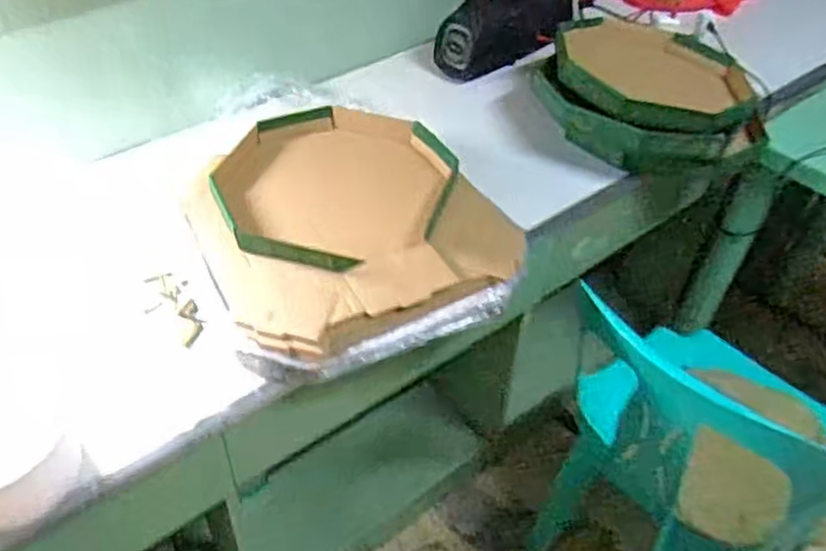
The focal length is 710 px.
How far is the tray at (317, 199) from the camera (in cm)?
99.2
